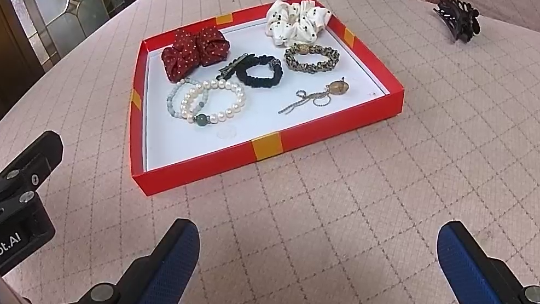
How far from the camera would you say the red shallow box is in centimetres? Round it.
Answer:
31
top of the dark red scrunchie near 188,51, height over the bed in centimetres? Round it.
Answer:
5
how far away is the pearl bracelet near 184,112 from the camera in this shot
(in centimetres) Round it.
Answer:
34
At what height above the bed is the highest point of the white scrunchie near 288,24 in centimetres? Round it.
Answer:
5
